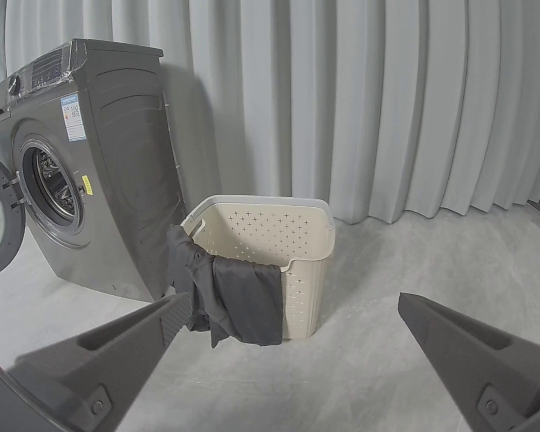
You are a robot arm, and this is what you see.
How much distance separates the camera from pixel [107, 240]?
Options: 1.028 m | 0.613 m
0.613 m
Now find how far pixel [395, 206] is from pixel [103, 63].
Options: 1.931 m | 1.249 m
1.249 m
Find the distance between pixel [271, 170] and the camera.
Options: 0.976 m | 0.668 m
0.976 m
